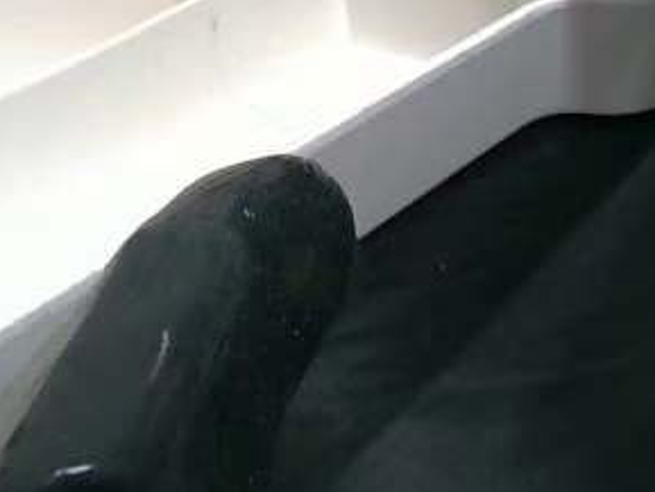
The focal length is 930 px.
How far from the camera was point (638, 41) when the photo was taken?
177 mm

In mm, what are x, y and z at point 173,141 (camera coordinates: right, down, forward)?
(-30, -21, 185)

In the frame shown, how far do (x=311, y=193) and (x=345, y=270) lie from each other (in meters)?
0.012

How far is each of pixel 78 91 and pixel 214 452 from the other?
116 mm

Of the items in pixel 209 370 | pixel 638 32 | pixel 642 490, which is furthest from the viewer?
pixel 638 32

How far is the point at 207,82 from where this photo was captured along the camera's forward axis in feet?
0.611

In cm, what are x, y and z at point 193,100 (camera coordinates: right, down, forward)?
(-2.6, -2.9, 18.6)

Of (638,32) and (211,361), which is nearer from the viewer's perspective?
(211,361)

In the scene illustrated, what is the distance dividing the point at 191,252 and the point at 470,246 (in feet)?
0.370

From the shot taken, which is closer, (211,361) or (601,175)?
(211,361)

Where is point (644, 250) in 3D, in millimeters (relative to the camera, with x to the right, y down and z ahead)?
(61, 1, 172)

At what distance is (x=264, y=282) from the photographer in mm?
78

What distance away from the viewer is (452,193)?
0.189m

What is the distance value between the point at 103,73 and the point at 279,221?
9.8 cm

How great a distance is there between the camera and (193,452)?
0.219 feet

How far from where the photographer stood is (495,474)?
0.151m

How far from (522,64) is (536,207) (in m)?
0.029

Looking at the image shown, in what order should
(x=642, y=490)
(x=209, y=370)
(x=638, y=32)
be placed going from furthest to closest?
(x=638, y=32) → (x=642, y=490) → (x=209, y=370)

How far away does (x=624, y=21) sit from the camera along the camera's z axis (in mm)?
174

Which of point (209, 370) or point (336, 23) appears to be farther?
point (336, 23)

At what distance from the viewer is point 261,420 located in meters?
0.080

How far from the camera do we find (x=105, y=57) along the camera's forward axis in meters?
0.171

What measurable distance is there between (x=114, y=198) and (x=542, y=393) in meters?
0.086
